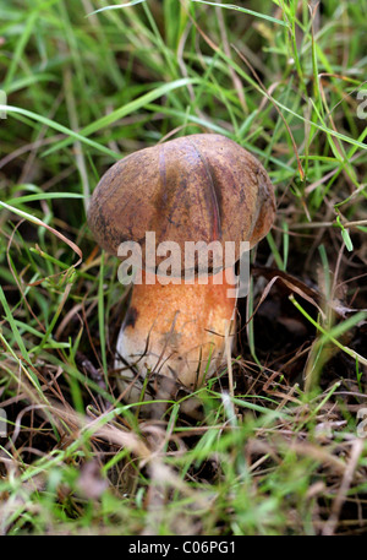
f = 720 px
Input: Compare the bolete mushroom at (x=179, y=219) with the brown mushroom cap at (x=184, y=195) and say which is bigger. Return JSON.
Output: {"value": "bolete mushroom"}
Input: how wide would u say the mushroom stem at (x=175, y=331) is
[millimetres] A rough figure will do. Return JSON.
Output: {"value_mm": 48}
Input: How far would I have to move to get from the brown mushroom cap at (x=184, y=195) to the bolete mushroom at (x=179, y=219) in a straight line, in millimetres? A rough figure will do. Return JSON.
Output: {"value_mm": 9}
